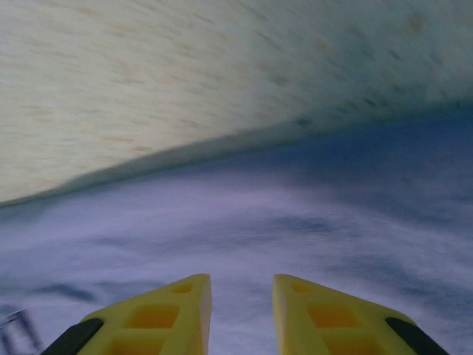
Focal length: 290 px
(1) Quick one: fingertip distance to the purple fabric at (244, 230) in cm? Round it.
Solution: 4
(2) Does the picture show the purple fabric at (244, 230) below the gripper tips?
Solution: no
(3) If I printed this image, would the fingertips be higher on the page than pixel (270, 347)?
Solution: yes
